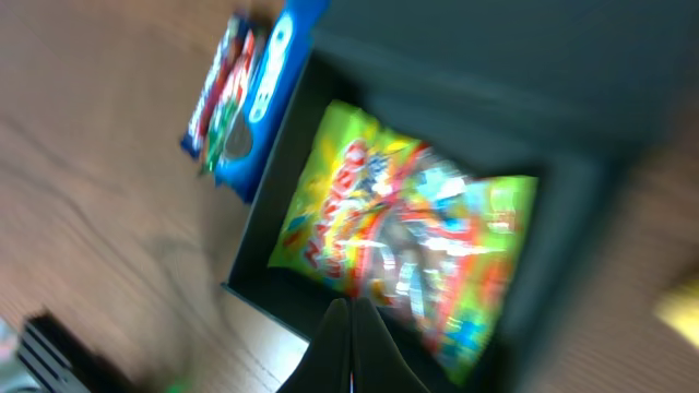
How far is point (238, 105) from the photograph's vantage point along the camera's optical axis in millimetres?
314

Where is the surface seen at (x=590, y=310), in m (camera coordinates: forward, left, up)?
(0.240, -0.167, -0.079)

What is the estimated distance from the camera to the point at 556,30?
0.648 feet

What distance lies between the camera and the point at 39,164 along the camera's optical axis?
18.67 inches

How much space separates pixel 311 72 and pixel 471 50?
102 millimetres

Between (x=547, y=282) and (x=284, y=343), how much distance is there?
0.750 feet

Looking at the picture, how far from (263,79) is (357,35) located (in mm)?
103

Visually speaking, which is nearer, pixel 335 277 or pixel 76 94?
pixel 335 277

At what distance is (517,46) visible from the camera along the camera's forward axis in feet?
0.651

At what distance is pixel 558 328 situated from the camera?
0.810 feet

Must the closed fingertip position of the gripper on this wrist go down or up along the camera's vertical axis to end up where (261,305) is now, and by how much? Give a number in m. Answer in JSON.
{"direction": "down", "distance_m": 0.043}

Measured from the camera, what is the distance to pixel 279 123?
295 mm

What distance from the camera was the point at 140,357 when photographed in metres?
0.401

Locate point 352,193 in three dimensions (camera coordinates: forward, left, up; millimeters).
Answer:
(280, -5, 1)

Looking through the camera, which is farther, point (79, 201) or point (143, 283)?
point (79, 201)

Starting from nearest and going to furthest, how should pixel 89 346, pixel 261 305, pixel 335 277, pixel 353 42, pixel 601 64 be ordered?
pixel 601 64 → pixel 353 42 → pixel 261 305 → pixel 335 277 → pixel 89 346

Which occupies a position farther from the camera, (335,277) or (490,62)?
(335,277)

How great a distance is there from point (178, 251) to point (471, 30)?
1.131ft

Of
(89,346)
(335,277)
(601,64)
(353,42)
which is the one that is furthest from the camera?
(89,346)

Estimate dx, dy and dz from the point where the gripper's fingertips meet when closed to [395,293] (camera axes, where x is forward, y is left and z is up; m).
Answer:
(0.169, -0.037, -0.038)

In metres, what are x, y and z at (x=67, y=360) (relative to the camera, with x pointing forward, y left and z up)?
(0.421, 0.335, -0.199)

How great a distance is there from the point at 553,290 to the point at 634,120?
0.425ft

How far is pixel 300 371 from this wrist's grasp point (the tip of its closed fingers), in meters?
0.037

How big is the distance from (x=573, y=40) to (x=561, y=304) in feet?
0.562

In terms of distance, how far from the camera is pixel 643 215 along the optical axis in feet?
0.752

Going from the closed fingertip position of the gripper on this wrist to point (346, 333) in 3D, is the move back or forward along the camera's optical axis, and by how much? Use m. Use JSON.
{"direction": "back", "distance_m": 0.023}

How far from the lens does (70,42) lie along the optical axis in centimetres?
45.1
